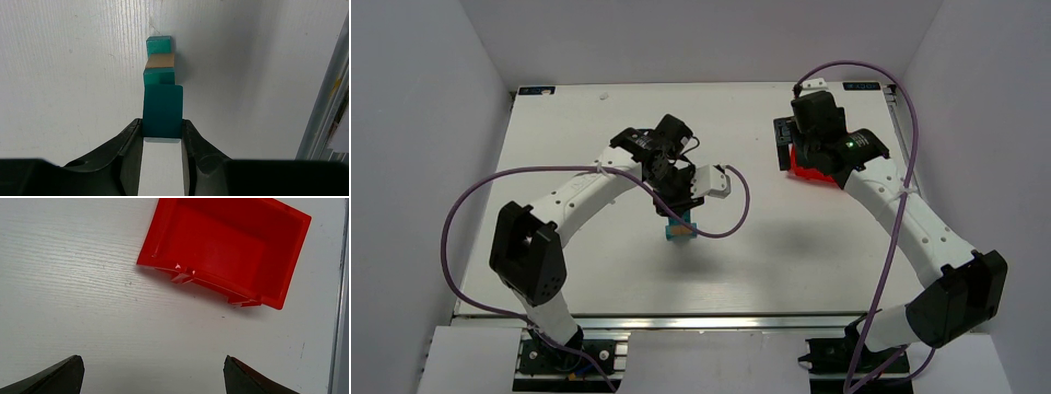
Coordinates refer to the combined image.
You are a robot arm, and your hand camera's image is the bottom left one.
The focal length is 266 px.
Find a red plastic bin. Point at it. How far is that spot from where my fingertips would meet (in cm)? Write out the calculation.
Where the fingertips would meet: at (153, 362), depth ≈ 14.9 cm
Red plastic bin: at (225, 241), depth ≈ 37.7 cm
Ahead = object depth − fingertip depth = 37.7 − 14.9 = 22.8 cm
Right of the fingertips ≈ 9.3 cm
Down from the fingertips ≈ -14.7 cm
Distance = √(ahead² + right² + down²) = √(22.8² + 9.3² + (-14.7)²) = 28.7 cm
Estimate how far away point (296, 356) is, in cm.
41.0
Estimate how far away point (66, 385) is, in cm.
12.4
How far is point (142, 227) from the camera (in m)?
0.355
